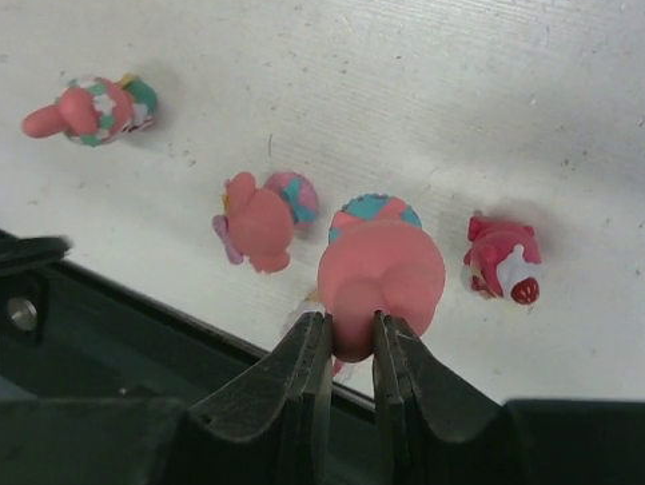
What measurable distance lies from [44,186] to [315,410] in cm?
39.5

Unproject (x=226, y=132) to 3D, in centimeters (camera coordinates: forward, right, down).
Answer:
(33.4, -6.0, -6.9)

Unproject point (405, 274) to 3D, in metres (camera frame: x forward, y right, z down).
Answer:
(0.158, 0.025, 0.010)

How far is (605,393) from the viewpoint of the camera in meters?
0.30

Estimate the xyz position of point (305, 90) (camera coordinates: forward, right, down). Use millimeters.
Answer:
(306, -10, -89)

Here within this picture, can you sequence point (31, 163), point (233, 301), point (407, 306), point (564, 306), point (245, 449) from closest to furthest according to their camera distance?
point (245, 449), point (407, 306), point (564, 306), point (233, 301), point (31, 163)

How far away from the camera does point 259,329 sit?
37.3 centimetres

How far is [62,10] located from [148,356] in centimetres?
25.4

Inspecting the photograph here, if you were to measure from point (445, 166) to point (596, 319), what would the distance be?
0.397 ft

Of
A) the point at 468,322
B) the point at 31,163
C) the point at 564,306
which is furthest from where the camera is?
the point at 31,163

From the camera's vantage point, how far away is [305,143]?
1.039ft

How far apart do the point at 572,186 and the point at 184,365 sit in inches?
11.81

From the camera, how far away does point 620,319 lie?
0.28 m

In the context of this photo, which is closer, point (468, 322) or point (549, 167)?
point (549, 167)

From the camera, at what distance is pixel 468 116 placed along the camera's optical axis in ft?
0.91

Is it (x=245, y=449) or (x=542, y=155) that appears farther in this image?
(x=542, y=155)

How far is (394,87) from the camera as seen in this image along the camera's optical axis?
11.30 inches

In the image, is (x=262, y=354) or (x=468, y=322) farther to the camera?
(x=262, y=354)

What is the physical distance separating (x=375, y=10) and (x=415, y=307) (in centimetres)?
18.8

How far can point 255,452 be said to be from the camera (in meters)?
0.04

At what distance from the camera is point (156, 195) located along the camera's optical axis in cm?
36.9

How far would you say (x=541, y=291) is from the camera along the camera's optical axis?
293 mm
